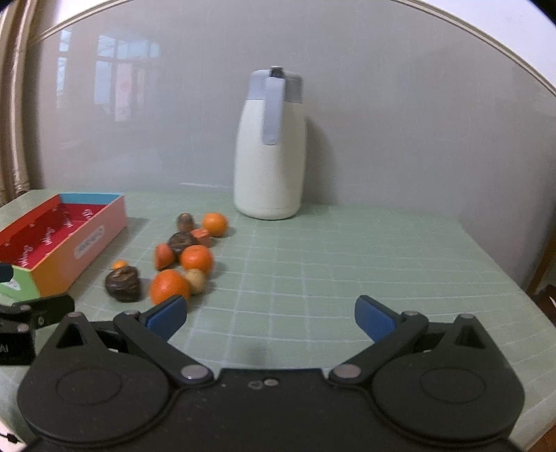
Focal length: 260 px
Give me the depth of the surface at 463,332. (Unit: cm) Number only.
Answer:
6.9
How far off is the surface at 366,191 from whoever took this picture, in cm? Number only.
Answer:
56.7
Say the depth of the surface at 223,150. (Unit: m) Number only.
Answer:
0.553
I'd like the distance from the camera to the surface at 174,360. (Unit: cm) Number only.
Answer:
5.9
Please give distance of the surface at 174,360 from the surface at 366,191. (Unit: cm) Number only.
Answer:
58.0
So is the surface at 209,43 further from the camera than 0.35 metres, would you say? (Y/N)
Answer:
Y
